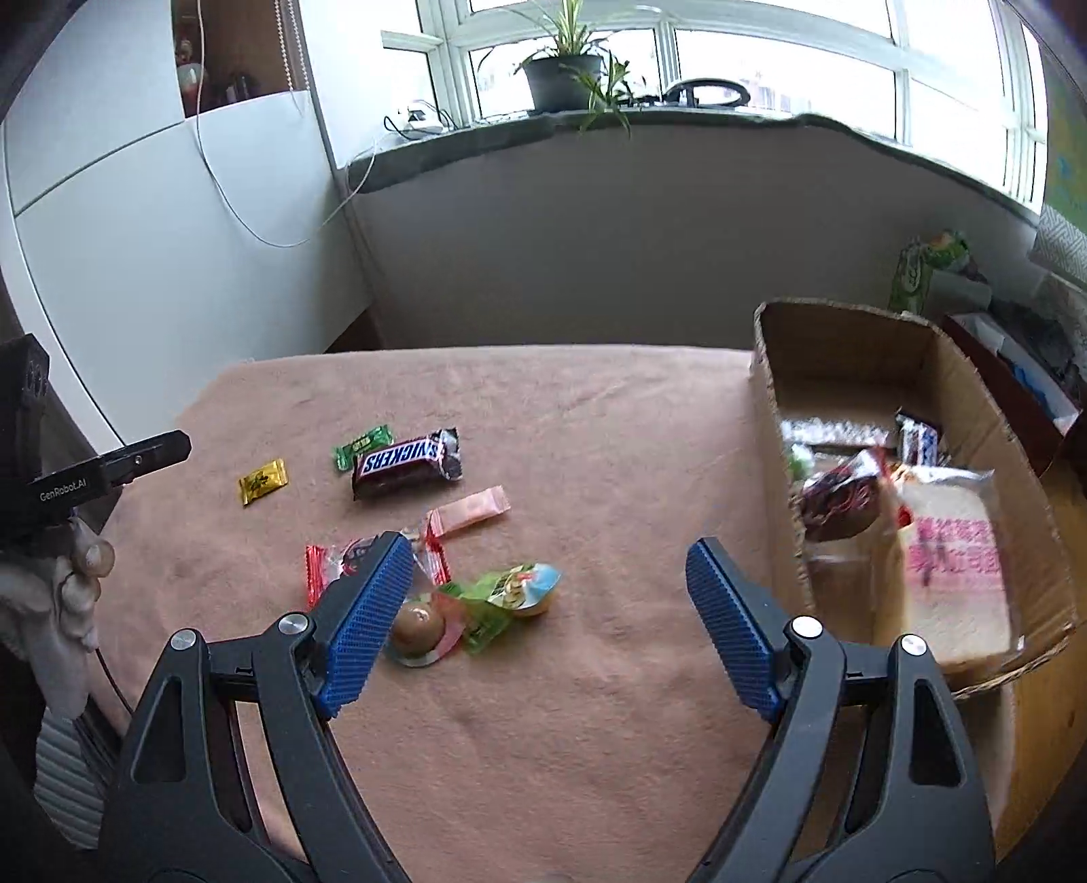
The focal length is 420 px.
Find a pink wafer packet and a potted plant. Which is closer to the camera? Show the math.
Pink wafer packet: at (473, 510), depth ≈ 23.9 cm
Potted plant: at (564, 75), depth ≈ 52.2 cm
Compare the depths: 23.9 < 52.2
Answer: pink wafer packet
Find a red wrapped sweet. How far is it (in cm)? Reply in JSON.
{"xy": [320, 568], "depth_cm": 20.4}
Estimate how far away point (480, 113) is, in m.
1.154
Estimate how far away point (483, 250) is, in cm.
73.9
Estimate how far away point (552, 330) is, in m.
0.836
